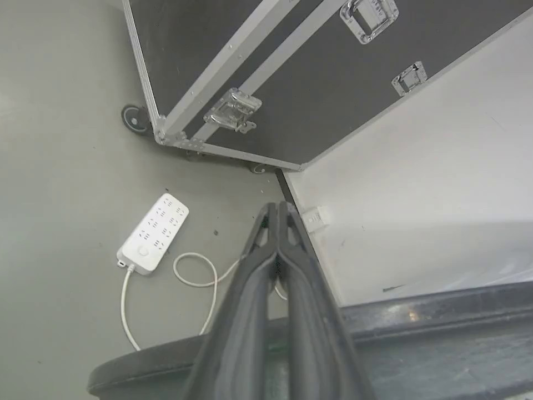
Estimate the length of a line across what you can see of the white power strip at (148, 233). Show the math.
Physical size ≈ 9.9 cm
Edges: (137, 225), (167, 247)
Apparent size = √((167 − 137)² + (247 − 225)²) = 37 px
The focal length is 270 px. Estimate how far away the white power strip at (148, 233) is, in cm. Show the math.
Distance from the camera = focal length × physical size ÷ apparent size = 270 × 9.9 ÷ 37 = 72.2 cm
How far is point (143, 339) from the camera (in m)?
0.607
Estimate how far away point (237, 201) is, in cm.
112.2
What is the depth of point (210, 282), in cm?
81.6
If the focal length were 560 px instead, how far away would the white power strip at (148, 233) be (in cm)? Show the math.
Distance from the camera = focal length × physical size ÷ apparent size = 560 × 9.9 ÷ 37 = 149.8 cm
